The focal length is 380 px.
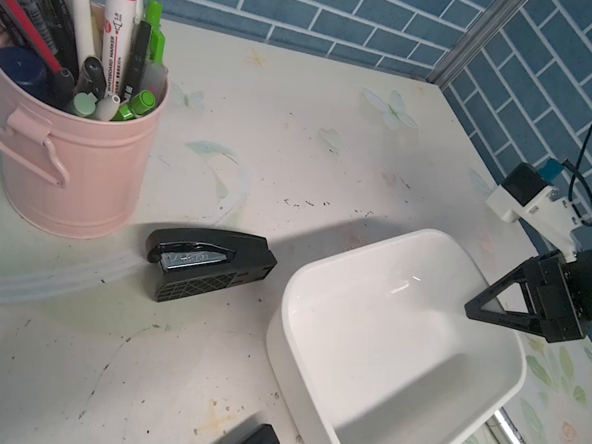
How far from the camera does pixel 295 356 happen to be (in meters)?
0.249

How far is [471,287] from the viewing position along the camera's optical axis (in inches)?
15.05

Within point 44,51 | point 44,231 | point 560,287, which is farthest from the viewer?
point 560,287

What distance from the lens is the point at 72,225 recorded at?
27.5 centimetres

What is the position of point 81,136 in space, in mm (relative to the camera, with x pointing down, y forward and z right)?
(-42, 213, -117)

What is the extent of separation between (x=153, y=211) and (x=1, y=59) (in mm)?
143

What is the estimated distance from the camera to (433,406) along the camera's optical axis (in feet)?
1.129

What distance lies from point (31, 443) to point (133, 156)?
0.565 ft

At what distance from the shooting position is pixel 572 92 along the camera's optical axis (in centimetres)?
66.7

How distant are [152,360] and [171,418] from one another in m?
0.040

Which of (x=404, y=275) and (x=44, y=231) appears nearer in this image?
(x=44, y=231)

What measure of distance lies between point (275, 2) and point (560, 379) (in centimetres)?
63.9

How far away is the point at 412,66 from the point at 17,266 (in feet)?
2.450

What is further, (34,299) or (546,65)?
(546,65)

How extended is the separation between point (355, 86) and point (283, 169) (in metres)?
0.263

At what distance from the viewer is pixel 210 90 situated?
1.469 feet

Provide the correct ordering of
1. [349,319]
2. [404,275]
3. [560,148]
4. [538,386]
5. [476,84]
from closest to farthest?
1. [349,319]
2. [404,275]
3. [538,386]
4. [560,148]
5. [476,84]

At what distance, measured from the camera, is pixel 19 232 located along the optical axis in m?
0.270

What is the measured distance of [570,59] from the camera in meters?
0.666

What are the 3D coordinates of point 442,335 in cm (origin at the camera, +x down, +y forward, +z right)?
(11.8, 40.1, 16.0)

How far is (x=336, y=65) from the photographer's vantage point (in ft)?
2.069

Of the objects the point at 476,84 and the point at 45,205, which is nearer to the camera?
the point at 45,205

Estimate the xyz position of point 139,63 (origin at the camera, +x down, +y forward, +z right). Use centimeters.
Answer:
(-8.9, 24.3, -9.6)
